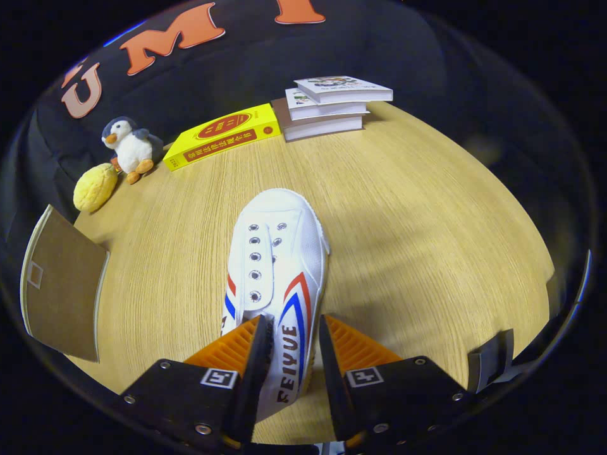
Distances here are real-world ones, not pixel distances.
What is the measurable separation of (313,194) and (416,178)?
0.495 ft

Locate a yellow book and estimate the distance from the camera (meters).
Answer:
(222,136), 0.368 meters

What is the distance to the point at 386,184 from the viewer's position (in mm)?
257

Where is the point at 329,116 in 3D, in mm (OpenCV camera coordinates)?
(54, -249, 350)

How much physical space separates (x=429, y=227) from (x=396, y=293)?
0.097 meters

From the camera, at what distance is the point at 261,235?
172 millimetres

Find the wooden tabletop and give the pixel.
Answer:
(418,221)

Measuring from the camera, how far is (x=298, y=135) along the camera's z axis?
0.367 meters

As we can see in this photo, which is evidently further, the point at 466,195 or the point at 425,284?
the point at 466,195

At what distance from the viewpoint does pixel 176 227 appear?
0.896 feet

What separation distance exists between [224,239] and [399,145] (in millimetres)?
338

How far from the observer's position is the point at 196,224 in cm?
26.9

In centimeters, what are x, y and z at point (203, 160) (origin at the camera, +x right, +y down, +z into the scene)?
(-21.5, -17.1, 39.3)

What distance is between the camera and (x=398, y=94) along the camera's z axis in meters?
0.544

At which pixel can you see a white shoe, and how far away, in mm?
(275, 266), 153 mm

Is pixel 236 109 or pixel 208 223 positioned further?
pixel 236 109

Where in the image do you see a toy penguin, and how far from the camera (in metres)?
(131,146), 0.356 metres

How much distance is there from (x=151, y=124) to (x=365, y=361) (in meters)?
0.900

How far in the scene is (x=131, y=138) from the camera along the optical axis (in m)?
0.347

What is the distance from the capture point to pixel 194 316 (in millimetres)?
181

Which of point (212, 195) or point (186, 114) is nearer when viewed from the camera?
point (212, 195)
